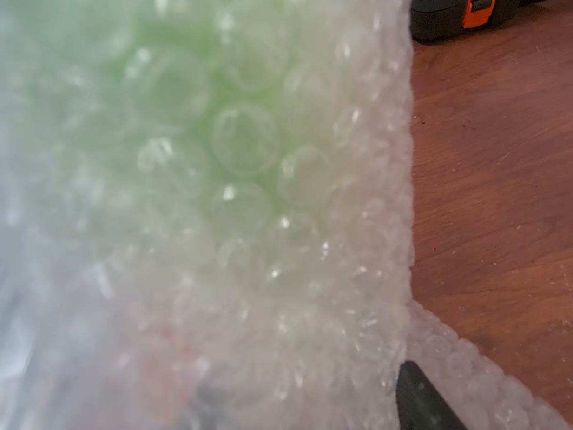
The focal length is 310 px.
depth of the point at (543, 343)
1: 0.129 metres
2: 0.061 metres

1: 0.129 metres

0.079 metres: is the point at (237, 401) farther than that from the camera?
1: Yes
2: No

2: No

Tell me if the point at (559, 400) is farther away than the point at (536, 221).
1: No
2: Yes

1: No

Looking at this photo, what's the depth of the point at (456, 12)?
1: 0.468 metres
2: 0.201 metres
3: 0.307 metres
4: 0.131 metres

3: 0.307 metres

